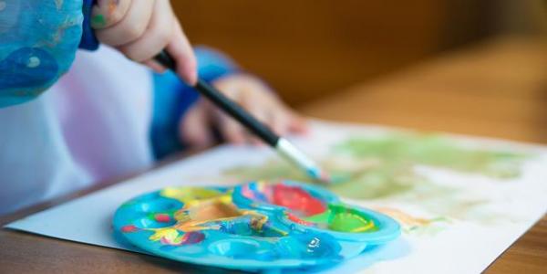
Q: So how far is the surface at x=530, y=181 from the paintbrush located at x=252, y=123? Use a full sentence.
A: The Euclidean distance from the surface at x=530, y=181 to the paintbrush located at x=252, y=123 measures 18.2 centimeters.
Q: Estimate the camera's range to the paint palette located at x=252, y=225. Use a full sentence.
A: The paint palette located at x=252, y=225 has a depth from the camera of 64.0 centimeters.
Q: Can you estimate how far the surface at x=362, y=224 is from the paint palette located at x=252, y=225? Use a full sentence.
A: Measured in 3D, the distance from the paint palette located at x=252, y=225 to the surface at x=362, y=224 is 6.3 centimeters.
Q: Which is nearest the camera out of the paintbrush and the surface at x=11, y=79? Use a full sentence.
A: For the paintbrush versus the surface at x=11, y=79, closer to the camera is the surface at x=11, y=79.
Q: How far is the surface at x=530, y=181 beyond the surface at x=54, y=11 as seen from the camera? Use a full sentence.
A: Measured from the camera, the surface at x=530, y=181 sits behind the surface at x=54, y=11 by 13.9 centimeters.
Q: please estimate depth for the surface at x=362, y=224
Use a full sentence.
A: Along the camera's viewing axis, the surface at x=362, y=224 is 66.0 centimeters out.
